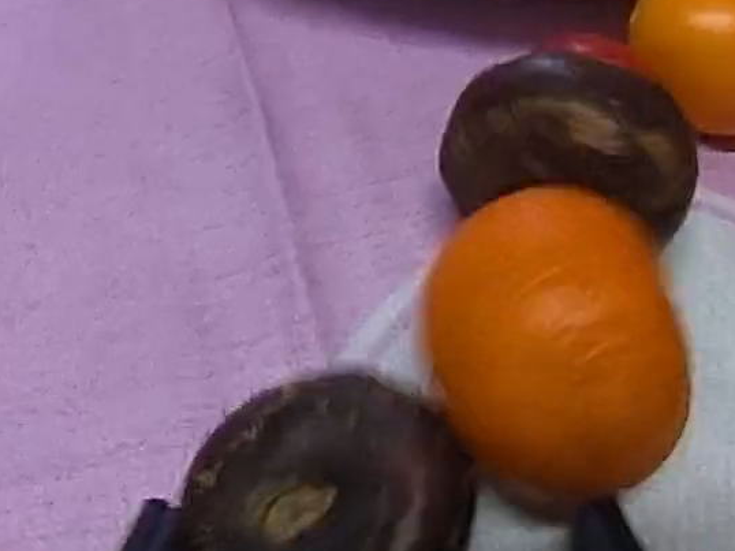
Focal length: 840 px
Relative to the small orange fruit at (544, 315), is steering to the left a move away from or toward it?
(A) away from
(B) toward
A

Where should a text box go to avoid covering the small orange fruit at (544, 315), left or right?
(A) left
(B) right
A

